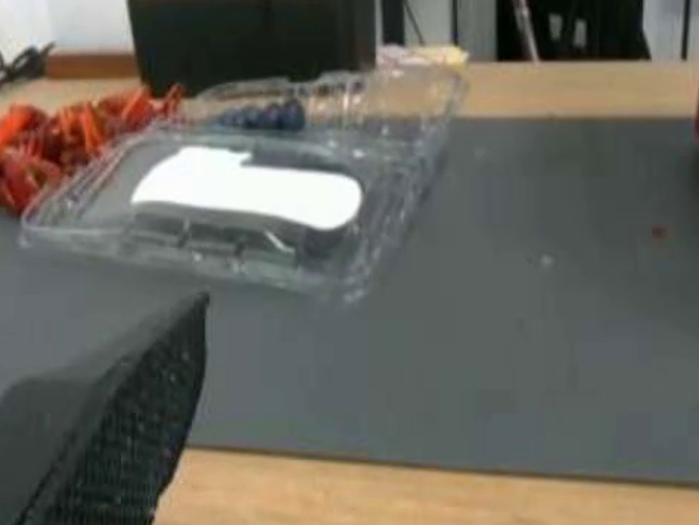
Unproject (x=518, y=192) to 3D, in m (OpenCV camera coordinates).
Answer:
(0.102, -0.031, 0.425)

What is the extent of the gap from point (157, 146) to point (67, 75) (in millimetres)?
518

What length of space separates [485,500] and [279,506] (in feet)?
0.196

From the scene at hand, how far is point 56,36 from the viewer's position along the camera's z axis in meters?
0.924

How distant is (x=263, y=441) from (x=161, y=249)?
157 mm

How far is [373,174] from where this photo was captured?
1.282 ft

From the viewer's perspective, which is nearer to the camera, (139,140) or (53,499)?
(53,499)

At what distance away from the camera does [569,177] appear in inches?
17.44

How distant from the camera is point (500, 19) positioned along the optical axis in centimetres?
264.5

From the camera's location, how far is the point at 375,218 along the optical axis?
359 mm

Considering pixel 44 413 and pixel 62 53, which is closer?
pixel 44 413

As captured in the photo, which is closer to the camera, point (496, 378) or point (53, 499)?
point (53, 499)

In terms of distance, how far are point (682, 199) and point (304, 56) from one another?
411mm

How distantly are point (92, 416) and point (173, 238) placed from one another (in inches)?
11.41

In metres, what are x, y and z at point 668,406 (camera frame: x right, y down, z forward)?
(0.105, 0.036, 0.224)

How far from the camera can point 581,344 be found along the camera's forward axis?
269 mm

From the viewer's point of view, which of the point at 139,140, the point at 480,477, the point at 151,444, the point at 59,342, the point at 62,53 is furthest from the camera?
the point at 62,53

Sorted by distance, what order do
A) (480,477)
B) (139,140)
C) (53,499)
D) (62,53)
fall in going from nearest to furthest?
(53,499) < (480,477) < (139,140) < (62,53)

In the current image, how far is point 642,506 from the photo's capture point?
189 millimetres

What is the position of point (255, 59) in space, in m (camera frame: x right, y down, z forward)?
(-0.089, -0.147, 0.719)

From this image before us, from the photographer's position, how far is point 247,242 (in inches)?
14.18

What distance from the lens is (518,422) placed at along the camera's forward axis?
9.01 inches
